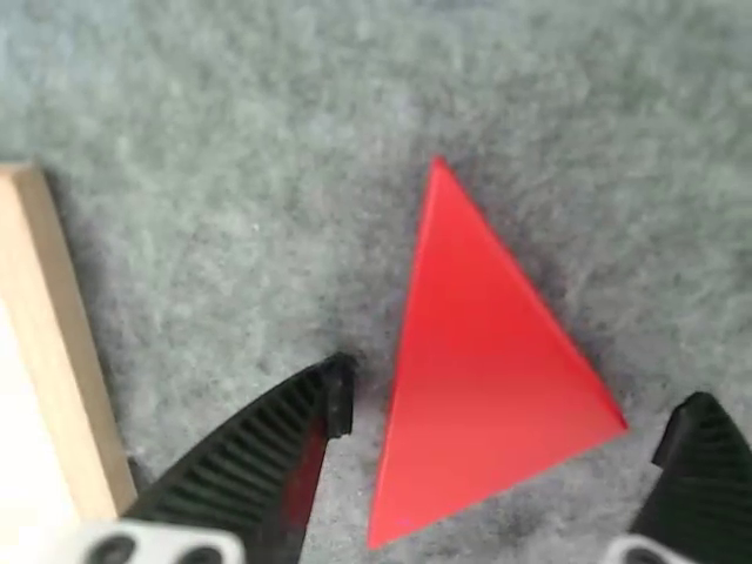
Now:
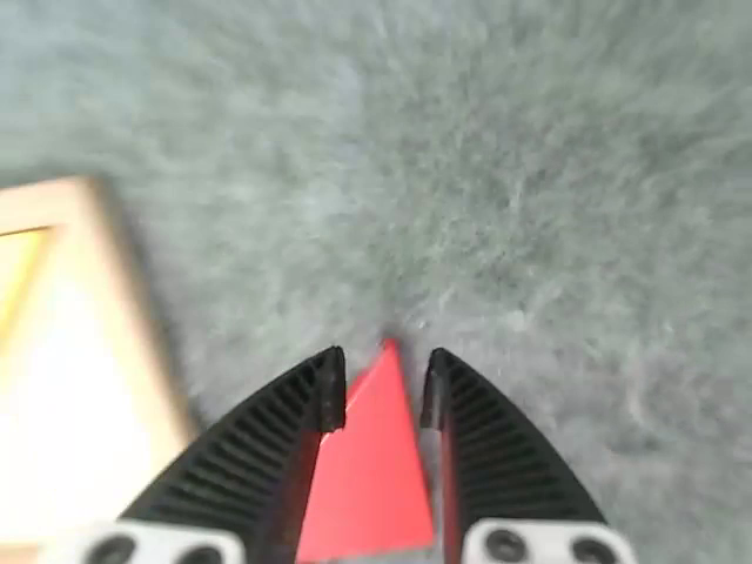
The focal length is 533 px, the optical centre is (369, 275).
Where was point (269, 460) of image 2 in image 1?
on the gripper
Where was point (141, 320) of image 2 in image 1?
[83, 358]
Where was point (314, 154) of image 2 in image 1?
[336, 196]
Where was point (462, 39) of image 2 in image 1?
[558, 91]
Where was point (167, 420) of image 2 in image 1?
[103, 475]
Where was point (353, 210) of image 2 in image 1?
[372, 271]
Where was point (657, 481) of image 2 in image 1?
out of view
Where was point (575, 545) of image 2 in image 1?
on the gripper
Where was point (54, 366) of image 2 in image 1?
out of view
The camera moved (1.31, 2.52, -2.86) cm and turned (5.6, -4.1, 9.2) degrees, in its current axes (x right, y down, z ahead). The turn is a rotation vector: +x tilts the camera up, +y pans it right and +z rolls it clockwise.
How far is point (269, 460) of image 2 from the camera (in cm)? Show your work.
In image 1: it moves with the camera, so can't triangulate
Depth ≈ 8.9 cm
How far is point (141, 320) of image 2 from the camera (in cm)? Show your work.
In image 1: (83, 358)
Lens distortion: small
Corrected for the turn = (83, 358) rotated by (-5.6, 4.1, -9.2) degrees = (145, 450)
Shift in y = 450 - 320 = 130 px
Pixels from centre = 450 - 275 = 175 px
Depth = (focal length × move down - pixels from centre × move ahead) / shift = (533 × 2.52 - 175 × (-2.86)) / 130 = (1343.16 - (-500.5)) / 130 = 1843.66 / 130 = 14.2 cm
